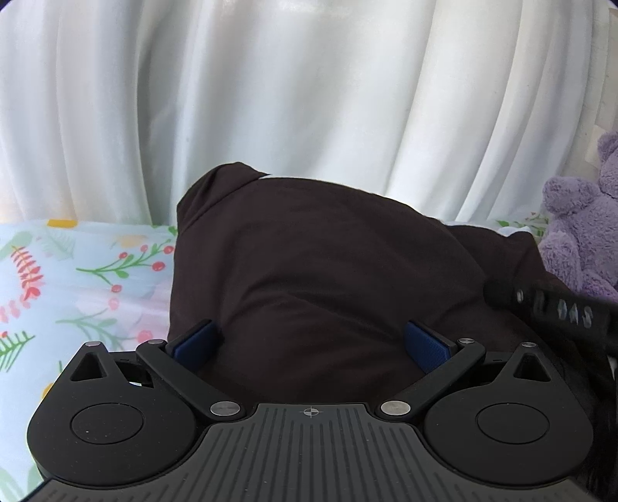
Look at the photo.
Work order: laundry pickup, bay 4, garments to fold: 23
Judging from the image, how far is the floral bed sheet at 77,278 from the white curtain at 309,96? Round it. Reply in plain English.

The distance is about 36 cm.

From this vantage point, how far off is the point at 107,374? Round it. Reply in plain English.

It's about 6 cm away.

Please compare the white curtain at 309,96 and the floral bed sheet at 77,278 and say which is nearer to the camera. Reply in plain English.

The floral bed sheet is the nearer one.

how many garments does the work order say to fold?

23 garments

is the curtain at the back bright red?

No, the curtain at the back is white.

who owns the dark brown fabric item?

Can't tell who owns it from a photo.

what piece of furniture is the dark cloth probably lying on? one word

Bed

